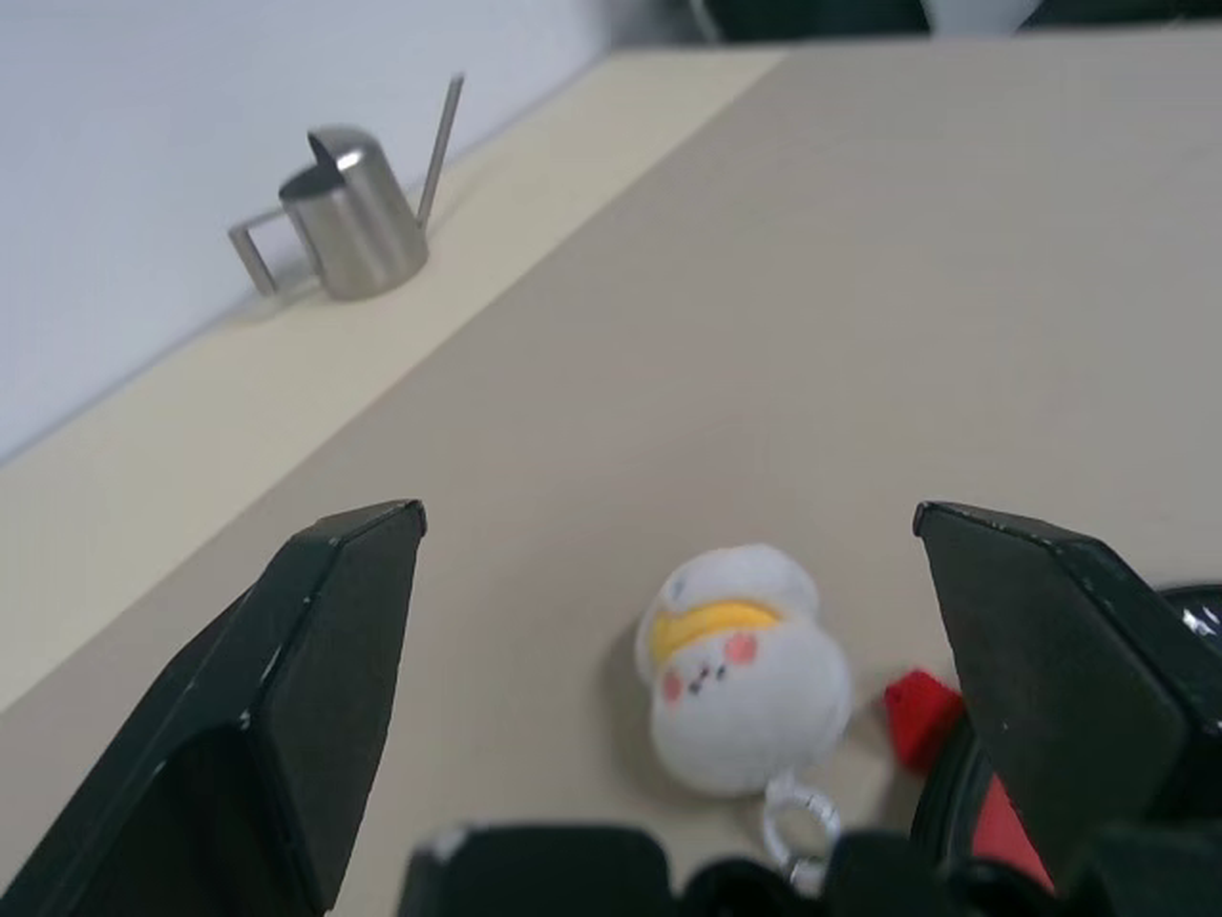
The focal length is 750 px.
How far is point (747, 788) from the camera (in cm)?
20.6
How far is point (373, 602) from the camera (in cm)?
8.3
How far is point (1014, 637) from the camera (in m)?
0.081
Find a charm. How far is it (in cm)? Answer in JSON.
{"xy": [743, 669], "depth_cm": 20.1}
